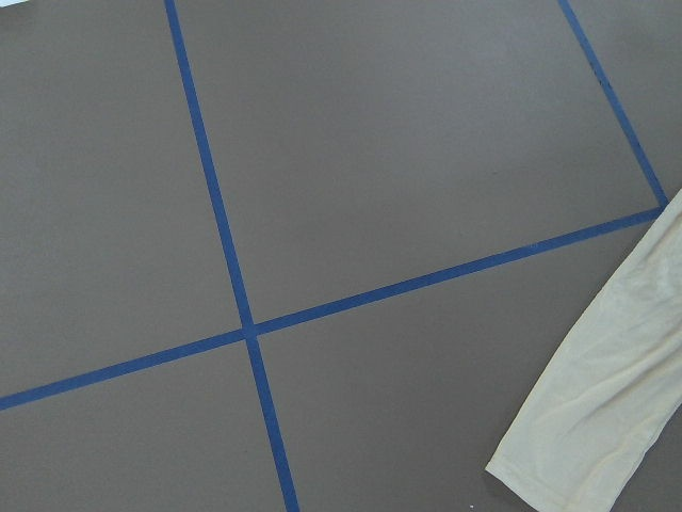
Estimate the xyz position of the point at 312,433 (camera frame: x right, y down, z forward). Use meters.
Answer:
(-0.023, 0.142, 0.402)

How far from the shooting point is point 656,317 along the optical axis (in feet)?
1.415

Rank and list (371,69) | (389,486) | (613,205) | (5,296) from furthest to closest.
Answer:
1. (371,69)
2. (613,205)
3. (5,296)
4. (389,486)

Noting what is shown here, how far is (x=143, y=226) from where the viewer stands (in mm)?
447

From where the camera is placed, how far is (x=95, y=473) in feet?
1.281

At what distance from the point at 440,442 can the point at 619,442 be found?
5.75 inches

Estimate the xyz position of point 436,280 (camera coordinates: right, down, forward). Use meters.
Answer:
(0.084, 0.019, 0.440)

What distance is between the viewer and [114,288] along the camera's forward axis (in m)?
0.431

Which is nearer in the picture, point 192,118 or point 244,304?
point 244,304

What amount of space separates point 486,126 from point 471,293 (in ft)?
0.551

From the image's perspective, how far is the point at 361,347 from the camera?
1.384 feet

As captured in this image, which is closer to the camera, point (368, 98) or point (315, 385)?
point (315, 385)

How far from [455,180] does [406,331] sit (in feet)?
0.492

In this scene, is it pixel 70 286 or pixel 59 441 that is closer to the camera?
pixel 59 441

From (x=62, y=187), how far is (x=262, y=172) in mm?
184

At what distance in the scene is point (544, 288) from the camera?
1.442 feet

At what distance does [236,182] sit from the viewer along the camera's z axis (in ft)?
1.510

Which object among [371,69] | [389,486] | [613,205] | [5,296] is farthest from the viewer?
[371,69]

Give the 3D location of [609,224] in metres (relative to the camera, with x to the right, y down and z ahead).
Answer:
(0.247, -0.032, 0.457)

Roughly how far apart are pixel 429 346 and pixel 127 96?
37.2cm

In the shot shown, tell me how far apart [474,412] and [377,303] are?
0.393ft

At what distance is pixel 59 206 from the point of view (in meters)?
0.450

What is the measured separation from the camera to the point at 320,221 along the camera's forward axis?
45.2 centimetres
